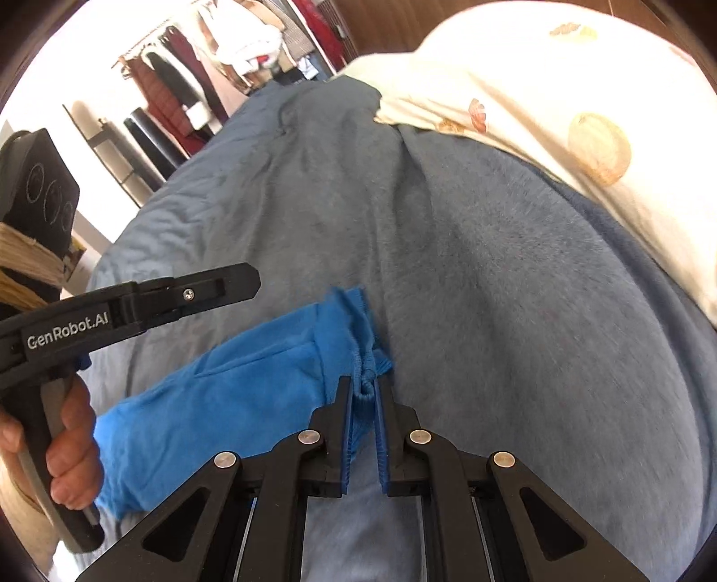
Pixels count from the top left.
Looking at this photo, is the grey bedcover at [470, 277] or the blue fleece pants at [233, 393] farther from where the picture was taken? The blue fleece pants is the farther one.
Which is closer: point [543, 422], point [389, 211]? Point [543, 422] is nearer.
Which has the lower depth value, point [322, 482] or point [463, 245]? Pretty sure it's point [322, 482].
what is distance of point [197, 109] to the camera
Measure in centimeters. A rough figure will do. The camera is 80 centimetres from point [197, 109].
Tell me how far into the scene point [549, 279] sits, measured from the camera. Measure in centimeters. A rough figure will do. Roughly 11 centimetres.
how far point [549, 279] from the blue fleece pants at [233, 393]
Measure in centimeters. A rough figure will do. Just about 23 centimetres.
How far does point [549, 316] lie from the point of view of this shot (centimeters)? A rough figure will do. That's 10 centimetres.
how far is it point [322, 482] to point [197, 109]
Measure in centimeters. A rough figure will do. The distance is about 137 centimetres.
